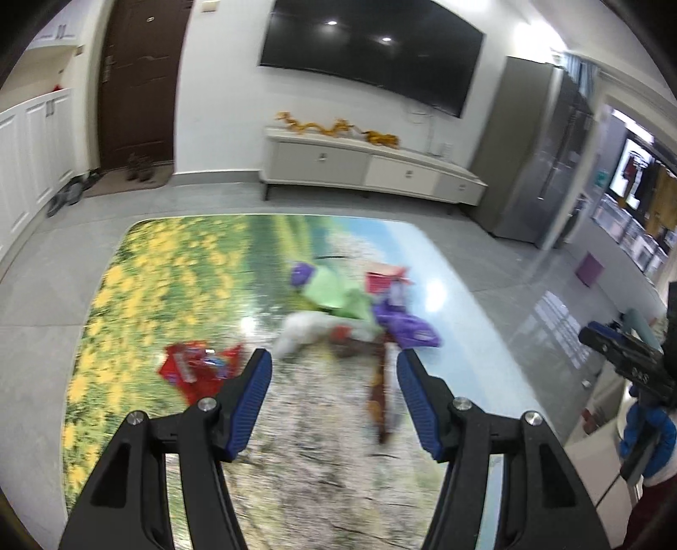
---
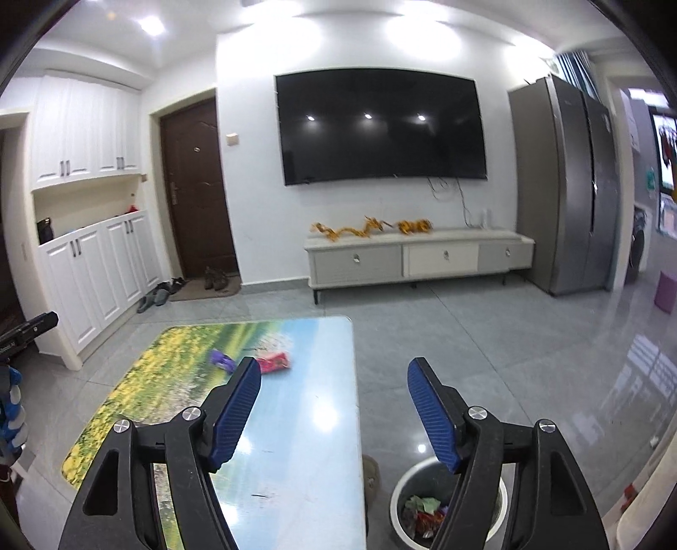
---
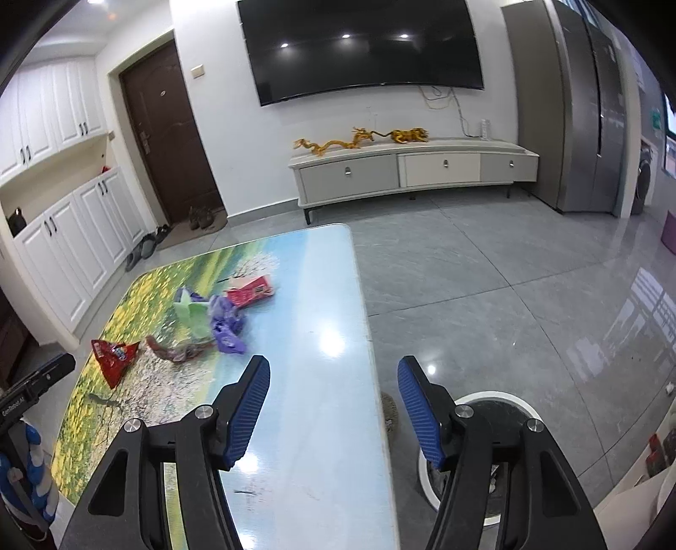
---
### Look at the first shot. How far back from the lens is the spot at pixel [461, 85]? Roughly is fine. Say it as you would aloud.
One hundred thirty-nine centimetres.

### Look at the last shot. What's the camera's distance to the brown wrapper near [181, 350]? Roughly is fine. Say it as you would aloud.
Thirty-one centimetres.

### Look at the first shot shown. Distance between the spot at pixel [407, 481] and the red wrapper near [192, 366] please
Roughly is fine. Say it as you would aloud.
Twenty-one centimetres.

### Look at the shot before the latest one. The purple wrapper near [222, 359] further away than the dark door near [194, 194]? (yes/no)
No.

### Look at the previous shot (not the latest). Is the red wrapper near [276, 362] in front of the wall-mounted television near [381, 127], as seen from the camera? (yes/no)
Yes.

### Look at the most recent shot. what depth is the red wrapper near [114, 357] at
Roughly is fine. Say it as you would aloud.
Thirty centimetres.

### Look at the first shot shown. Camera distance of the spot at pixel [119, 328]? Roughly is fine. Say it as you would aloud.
Twenty-two centimetres.

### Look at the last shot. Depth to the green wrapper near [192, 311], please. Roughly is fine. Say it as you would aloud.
Thirty-three centimetres.

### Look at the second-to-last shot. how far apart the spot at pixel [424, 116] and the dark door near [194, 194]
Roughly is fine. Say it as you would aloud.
Two hundred twenty-nine centimetres.

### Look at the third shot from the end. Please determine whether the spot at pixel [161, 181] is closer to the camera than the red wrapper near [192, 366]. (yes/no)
No.

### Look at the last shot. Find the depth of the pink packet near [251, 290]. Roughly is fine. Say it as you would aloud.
Thirty-eight centimetres.

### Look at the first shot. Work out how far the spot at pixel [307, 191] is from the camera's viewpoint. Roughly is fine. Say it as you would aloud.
One hundred sixty-nine centimetres.

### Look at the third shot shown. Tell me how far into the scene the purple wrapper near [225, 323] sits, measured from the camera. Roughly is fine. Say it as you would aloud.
Thirty-two centimetres.

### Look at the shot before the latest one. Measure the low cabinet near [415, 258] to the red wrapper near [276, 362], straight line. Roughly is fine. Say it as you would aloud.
One hundred forty-four centimetres.

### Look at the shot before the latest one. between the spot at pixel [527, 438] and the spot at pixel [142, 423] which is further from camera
The spot at pixel [142, 423].

